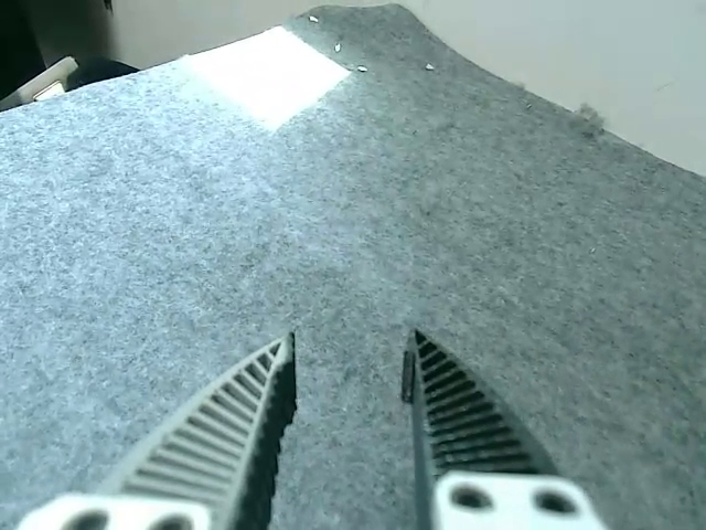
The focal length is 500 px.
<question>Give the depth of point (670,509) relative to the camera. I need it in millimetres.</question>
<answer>209 millimetres</answer>
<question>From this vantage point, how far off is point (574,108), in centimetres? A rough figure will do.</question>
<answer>43 centimetres</answer>
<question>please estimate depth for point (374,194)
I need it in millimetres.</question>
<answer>309 millimetres</answer>
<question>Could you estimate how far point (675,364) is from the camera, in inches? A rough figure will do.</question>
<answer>10 inches</answer>
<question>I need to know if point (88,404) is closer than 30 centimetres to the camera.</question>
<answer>yes</answer>
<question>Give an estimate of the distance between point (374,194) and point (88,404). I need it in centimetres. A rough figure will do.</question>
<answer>19 centimetres</answer>
